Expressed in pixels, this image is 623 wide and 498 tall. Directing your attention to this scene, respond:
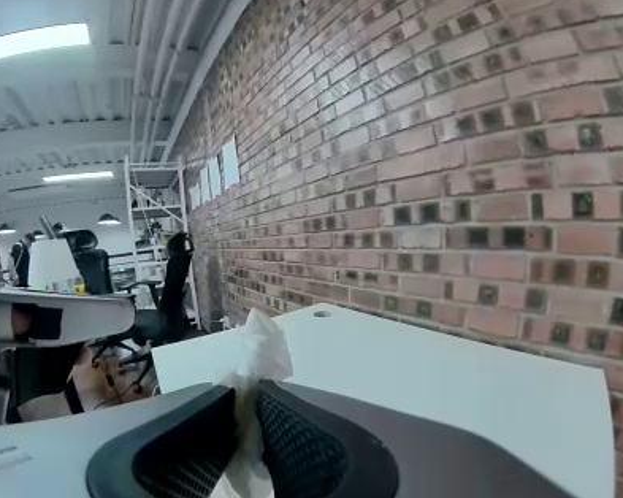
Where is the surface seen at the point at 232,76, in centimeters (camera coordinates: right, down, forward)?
(-42.7, -107.7, 124.4)

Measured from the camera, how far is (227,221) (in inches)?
59.47

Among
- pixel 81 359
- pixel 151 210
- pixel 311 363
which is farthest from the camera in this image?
pixel 151 210

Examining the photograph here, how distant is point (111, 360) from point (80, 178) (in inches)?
114.13

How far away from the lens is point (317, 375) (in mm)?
417

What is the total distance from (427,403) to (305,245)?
697 mm

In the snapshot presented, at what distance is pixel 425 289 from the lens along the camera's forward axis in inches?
23.74

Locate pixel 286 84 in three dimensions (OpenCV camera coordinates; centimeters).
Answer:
(-7.4, -69.3, 90.6)

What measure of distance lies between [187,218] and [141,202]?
0.587 m

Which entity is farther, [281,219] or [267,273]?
[267,273]

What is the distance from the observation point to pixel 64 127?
1.883 metres

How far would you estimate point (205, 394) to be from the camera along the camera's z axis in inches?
3.27

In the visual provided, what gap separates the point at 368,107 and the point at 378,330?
24.29 inches

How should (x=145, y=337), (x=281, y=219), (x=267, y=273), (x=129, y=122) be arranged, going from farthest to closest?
(x=129, y=122)
(x=145, y=337)
(x=267, y=273)
(x=281, y=219)

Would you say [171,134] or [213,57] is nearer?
[213,57]

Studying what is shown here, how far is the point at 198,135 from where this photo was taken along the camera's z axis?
1.838m

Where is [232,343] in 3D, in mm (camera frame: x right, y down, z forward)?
(-192, 240, 546)

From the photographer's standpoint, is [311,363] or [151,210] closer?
[311,363]

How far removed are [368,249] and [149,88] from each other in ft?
8.132

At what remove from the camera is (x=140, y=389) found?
120.5cm

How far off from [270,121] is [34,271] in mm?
1196

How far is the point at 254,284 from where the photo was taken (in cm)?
130.1

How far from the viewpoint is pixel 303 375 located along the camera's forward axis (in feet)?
1.364
